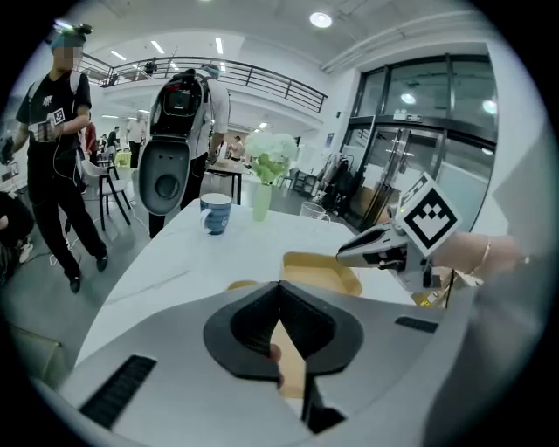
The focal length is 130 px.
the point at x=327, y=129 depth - 3.4 metres
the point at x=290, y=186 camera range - 4.4 metres
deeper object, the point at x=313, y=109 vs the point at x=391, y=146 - the point at x=313, y=109
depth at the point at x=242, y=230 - 0.4 metres
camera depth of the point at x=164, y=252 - 0.2 metres
